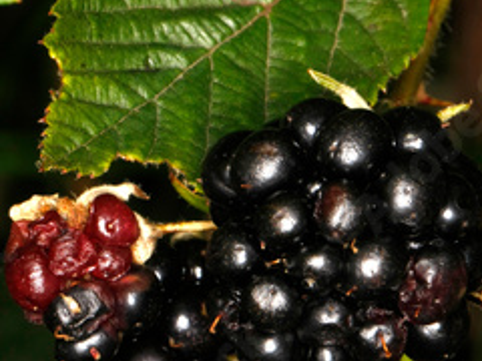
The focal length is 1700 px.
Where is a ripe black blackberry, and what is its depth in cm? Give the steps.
Position in the image: (342, 241)
Endpoints: (215, 329), (466, 159)
Size in pixels = sqrt((466 - 215)^2 + (329 - 159)^2) = 303 px
Actual size ≈ 2.1 cm
Depth = focal length * actual size / size in pixels = 1700 * 2.1 / 303 = 11.8 cm
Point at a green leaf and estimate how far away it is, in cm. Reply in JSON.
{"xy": [219, 11], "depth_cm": 13.5}
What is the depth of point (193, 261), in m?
0.127
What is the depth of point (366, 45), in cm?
13.5
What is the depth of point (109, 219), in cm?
12.4
